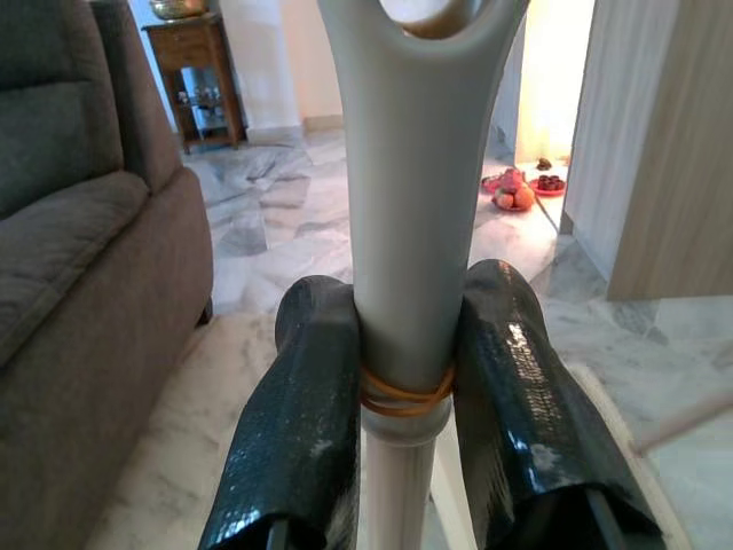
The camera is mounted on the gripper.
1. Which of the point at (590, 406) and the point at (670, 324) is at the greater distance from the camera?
point at (670, 324)
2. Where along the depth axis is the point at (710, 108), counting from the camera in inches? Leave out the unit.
39
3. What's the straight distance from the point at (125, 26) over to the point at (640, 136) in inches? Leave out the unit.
46
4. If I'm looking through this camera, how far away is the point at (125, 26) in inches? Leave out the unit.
40
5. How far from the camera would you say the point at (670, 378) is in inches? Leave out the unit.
42
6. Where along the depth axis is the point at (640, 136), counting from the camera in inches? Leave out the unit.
43
